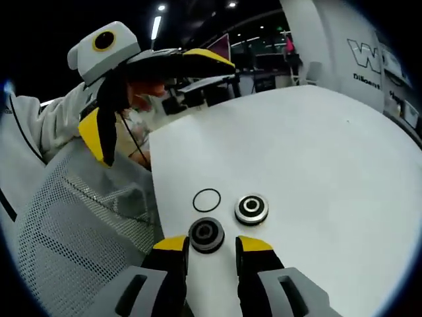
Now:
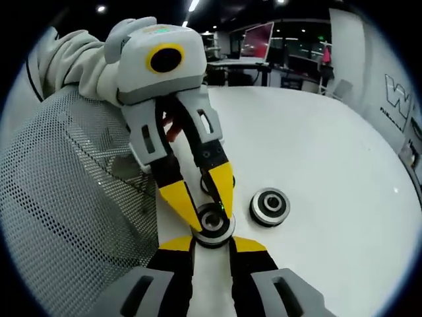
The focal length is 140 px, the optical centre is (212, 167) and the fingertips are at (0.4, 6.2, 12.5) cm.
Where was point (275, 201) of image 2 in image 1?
[253, 203]
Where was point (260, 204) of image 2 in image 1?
[241, 209]
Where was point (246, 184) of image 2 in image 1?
[230, 196]
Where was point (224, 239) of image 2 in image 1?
[217, 244]
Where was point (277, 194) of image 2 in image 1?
[254, 197]
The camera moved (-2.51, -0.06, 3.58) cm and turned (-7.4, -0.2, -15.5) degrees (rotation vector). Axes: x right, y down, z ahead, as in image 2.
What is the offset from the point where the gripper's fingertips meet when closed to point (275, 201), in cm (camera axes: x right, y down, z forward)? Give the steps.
Match in image 1: (253, 203)
Lens distortion: too large to triangulate
Depth by eye ~ 13.1 cm
Right of the camera ~ 6.5 cm
Down from the camera ~ 3.5 cm
From the fingertips = (right, down, depth) - fingertips = (6.5, 3.5, 13.1) - (0.4, 6.2, 12.5) = (6.1, -2.7, 0.6) cm
Would the fingertips close on that exact spot? no
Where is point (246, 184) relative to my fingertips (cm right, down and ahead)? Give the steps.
Match in image 1: (230, 196)
Lens distortion: too large to triangulate
Depth by eye ~ 17.0 cm
Right of the camera ~ 4.3 cm
Down from the camera ~ 2.1 cm
From the fingertips = (right, down, depth) - fingertips = (4.3, 2.1, 17.0) - (0.4, 6.2, 12.5) = (3.9, -4.1, 4.5) cm
Would the fingertips close on that exact spot? no
